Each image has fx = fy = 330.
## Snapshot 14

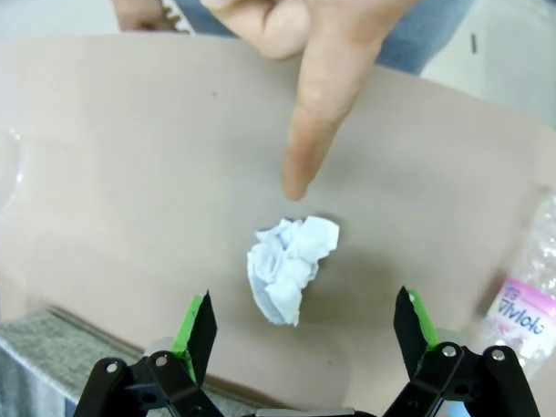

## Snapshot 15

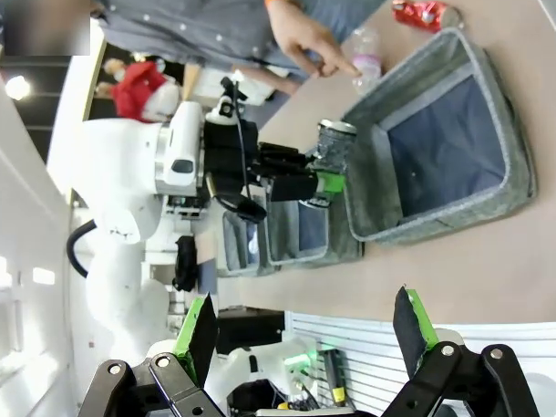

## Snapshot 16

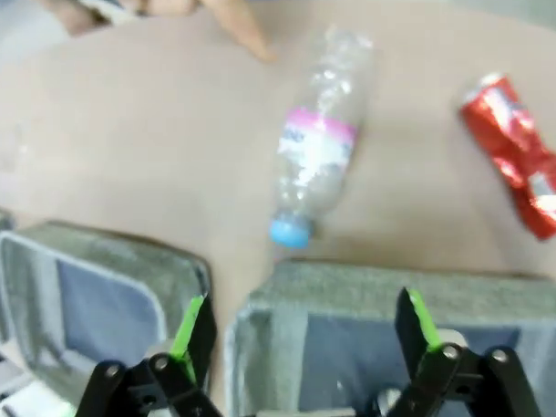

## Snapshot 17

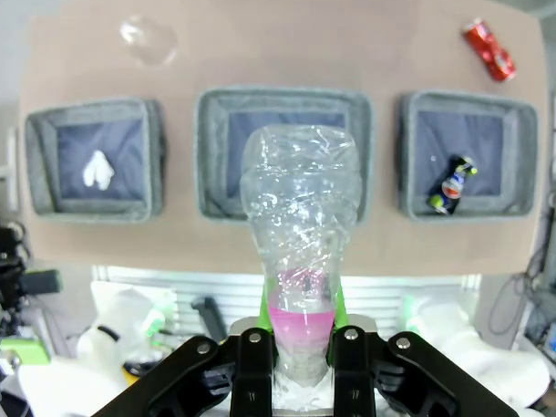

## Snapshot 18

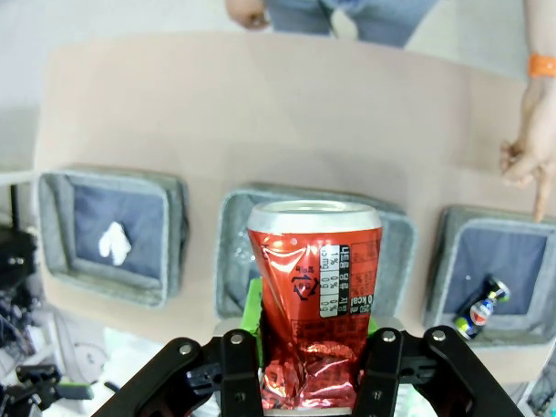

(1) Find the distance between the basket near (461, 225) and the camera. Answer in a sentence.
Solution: Measured from the camera, the basket near (461, 225) is 426 millimeters away.
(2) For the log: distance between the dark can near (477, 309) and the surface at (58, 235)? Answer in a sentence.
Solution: A string stretched from the dark can near (477, 309) to the surface at (58, 235) would measure 792 millimeters.
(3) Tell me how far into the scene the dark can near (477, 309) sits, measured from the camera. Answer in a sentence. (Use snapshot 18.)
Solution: The depth of the dark can near (477, 309) is 481 millimeters.
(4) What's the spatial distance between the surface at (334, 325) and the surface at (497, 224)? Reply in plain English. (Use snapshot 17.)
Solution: Straight-line distance, the surface at (334, 325) to the surface at (497, 224): 670 millimeters.
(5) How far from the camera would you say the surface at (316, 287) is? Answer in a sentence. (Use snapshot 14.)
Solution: Judging by eye, the surface at (316, 287) is 214 millimeters from the camera.
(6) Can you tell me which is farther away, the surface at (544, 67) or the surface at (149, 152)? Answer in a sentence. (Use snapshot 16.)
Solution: Between the surface at (544, 67) and the surface at (149, 152), the object deeper in the scene is the surface at (149, 152).
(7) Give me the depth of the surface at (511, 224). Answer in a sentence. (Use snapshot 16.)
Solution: The surface at (511, 224) appears at a camera distance of 236 millimeters.
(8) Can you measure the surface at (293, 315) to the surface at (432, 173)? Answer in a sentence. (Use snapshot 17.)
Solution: The distance from the surface at (293, 315) to the surface at (432, 173) is 571 millimeters.
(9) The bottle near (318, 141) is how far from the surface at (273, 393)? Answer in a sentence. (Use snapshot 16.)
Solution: The vector from the surface at (273, 393) to the bottle near (318, 141) has a length of 241 millimeters.
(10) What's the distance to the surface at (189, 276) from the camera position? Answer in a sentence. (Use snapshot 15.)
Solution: Measured from the camera, the surface at (189, 276) is 2515 millimeters away.
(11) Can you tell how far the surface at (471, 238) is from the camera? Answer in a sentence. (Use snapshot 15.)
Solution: The surface at (471, 238) appears at a camera distance of 405 millimeters.
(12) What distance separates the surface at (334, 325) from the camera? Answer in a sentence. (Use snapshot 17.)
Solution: The camera depth at the surface at (334, 325) is 111 millimeters.
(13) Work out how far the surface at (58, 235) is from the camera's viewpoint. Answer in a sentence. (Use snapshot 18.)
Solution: Seen from the camera, the surface at (58, 235) lies at a depth of 569 millimeters.
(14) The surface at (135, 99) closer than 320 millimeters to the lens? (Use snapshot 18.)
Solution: no
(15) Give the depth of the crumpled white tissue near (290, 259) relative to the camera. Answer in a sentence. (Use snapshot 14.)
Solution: Relative to the camera, the crumpled white tissue near (290, 259) sits at a depth of 179 millimeters.
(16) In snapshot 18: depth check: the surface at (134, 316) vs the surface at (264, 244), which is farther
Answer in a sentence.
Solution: For the surface at (134, 316) versus the surface at (264, 244), the deeper object is the surface at (134, 316).
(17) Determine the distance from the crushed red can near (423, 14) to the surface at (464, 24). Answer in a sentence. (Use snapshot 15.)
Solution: The crushed red can near (423, 14) and the surface at (464, 24) are 67 millimeters apart.
